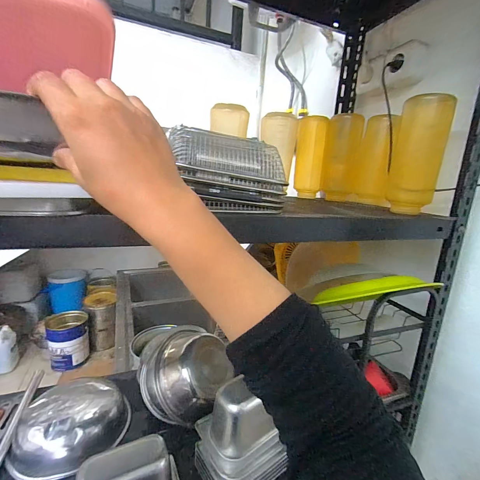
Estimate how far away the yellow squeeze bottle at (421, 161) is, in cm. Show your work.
Edges: (432, 93), (404, 213)
True span ≈ 24.4 cm
Span in the image = √((432 − 404)² + (213 − 93)²) = 123 px
Focal length ≈ 270 px
Distance = focal length × true span ÷ span in the image = 270 × 24.4 ÷ 123 = 53.6 cm
